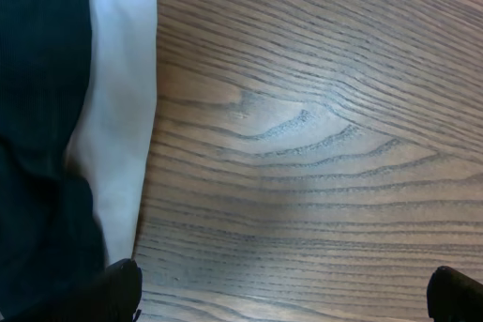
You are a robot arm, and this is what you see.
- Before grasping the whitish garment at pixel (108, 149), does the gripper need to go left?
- yes
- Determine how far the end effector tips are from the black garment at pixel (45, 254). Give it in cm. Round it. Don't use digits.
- twelve centimetres
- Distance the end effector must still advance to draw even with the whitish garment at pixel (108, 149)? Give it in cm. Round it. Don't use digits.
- six centimetres
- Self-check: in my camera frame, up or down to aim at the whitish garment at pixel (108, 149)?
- up
